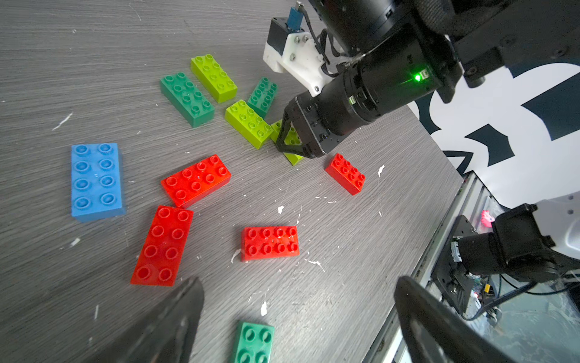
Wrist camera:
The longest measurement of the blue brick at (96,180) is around 6.5 centimeters.
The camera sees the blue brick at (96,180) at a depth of 17.8 centimeters.
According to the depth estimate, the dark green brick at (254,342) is 18.1 centimeters from the camera.
